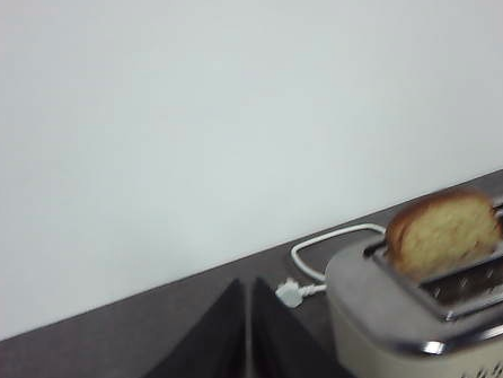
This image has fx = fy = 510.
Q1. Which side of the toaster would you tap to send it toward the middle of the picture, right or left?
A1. Right.

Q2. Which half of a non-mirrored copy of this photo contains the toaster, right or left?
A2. Right.

